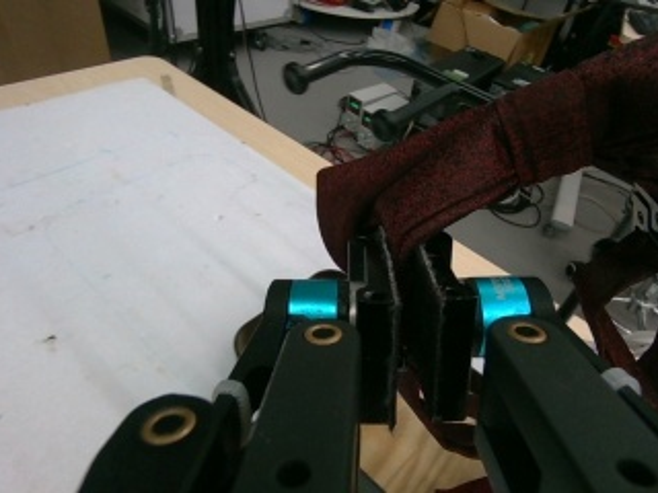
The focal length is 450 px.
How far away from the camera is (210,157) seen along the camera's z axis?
0.453 meters

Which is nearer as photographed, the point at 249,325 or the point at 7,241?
the point at 249,325

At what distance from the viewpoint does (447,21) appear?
7.743 feet

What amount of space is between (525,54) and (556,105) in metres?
2.432

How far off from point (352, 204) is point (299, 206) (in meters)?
0.304

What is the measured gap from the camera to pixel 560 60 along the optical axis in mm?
2276

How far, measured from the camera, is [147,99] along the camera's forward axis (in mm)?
523

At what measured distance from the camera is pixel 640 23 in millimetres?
1018

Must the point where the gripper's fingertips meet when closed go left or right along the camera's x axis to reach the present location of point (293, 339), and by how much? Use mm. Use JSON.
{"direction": "left", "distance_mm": 19}

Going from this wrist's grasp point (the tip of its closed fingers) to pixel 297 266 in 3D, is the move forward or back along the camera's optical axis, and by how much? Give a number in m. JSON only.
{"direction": "forward", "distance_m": 0.244}

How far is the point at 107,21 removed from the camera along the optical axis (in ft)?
6.883

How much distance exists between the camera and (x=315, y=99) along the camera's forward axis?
76.65 inches

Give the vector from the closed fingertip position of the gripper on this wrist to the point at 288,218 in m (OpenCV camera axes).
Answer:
(-0.049, -0.033, 0.285)

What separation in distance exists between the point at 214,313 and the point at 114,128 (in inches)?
10.73

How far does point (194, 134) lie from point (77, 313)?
0.241 meters

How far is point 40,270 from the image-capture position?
33.0 centimetres

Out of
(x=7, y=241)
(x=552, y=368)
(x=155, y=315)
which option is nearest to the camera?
(x=552, y=368)

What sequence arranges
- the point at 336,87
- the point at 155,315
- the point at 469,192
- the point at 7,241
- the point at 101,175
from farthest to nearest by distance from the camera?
the point at 336,87 > the point at 101,175 > the point at 7,241 > the point at 155,315 > the point at 469,192

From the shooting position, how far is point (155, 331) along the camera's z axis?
0.301 metres

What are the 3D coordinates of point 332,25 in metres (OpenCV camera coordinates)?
(0.021, -1.319, 2.657)

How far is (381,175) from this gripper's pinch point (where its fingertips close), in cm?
2.7

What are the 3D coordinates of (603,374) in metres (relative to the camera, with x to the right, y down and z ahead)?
(0.042, 0.020, 0.066)

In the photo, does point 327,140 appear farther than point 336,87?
No

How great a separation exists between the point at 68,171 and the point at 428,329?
1.387ft

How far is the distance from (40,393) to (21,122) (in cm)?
32.2

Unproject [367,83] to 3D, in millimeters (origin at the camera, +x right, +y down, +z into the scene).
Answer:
(186, -789, 2148)

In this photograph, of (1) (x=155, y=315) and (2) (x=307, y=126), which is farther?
(2) (x=307, y=126)
